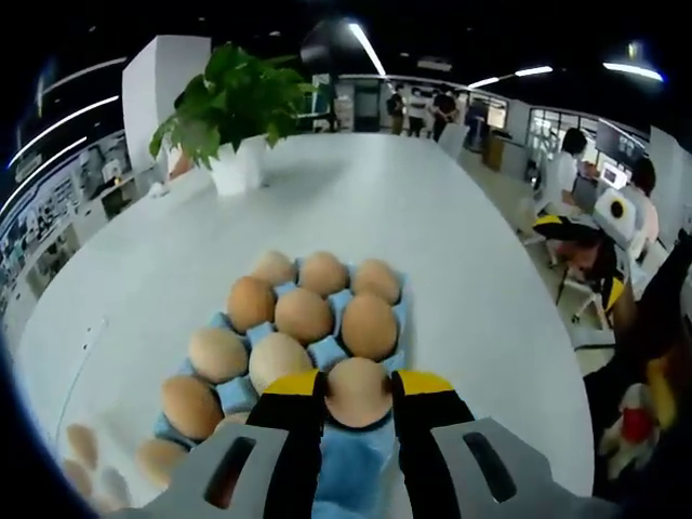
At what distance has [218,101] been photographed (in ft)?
0.848

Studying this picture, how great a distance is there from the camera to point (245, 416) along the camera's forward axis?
0.087 m

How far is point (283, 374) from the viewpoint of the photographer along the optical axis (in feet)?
0.364

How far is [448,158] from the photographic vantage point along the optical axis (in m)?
0.811

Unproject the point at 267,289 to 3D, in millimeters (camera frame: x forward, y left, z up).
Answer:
(171, 67, -20)

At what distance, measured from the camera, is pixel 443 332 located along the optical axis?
0.191 metres

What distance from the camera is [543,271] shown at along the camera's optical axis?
1.466 m

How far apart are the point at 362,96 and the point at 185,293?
6891mm

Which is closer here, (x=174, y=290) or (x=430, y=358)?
(x=430, y=358)

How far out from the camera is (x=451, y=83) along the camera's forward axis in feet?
14.348

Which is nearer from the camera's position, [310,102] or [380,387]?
[380,387]

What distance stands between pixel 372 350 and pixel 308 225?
0.246 meters

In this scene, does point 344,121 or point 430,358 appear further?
point 344,121

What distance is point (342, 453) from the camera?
91 mm

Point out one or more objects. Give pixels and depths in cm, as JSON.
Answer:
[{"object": "egg tray", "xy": [401, 316], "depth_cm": 16.7}, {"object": "table", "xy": [433, 216], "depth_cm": 37.0}, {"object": "potted plant", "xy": [233, 97], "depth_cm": 29.2}]

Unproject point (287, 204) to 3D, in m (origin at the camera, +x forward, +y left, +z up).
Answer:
(0.407, 0.124, 0.111)

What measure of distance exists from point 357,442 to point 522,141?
22.321ft

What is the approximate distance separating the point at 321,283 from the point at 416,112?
585.4 centimetres
